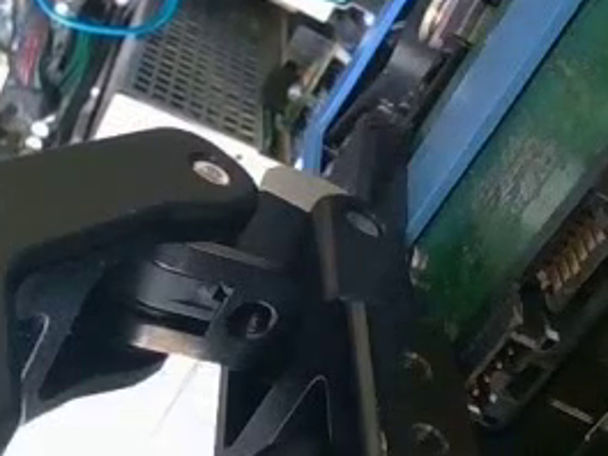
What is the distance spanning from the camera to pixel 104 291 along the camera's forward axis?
10.6cm

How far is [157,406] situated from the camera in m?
0.385

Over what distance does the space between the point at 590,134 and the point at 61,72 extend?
0.344 metres

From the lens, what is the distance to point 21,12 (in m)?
0.371

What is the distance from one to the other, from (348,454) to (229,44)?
0.313 metres

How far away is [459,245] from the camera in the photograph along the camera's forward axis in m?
0.123

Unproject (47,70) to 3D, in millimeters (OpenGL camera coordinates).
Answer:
(-106, 66, -397)

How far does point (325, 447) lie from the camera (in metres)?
0.084

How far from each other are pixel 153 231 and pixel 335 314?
2.1 cm

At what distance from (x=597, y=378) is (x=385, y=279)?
28 mm

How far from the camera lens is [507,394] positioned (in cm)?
10.9

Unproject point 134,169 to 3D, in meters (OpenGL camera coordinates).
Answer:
(-0.018, 0.006, -0.103)

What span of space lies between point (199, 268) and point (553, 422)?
0.046m

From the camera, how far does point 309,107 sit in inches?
13.26

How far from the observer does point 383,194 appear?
0.459 ft

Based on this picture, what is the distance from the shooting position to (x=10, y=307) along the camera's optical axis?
81 mm

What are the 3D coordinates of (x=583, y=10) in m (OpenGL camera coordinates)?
(0.036, 0.028, -0.114)
